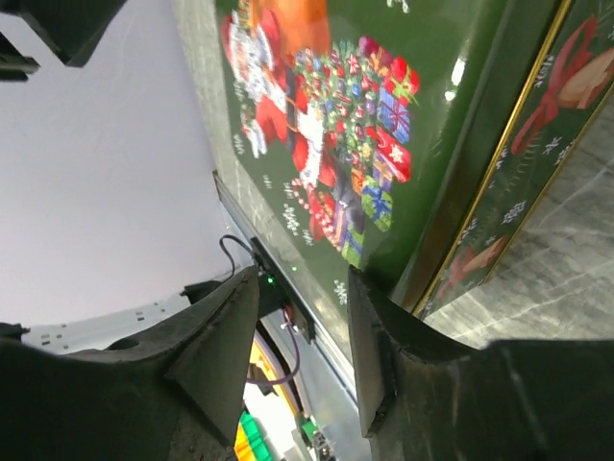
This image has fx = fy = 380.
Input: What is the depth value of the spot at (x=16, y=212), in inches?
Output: Approx. 24.0in
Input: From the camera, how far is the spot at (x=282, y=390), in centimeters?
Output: Approx. 84.4cm
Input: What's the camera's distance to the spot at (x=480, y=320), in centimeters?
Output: Approx. 20.3cm
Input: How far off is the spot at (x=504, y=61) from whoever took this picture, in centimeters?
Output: Approx. 7.1cm
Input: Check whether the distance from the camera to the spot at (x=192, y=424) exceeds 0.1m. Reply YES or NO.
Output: NO
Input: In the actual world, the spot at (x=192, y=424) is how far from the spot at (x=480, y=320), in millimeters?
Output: Approx. 174mm
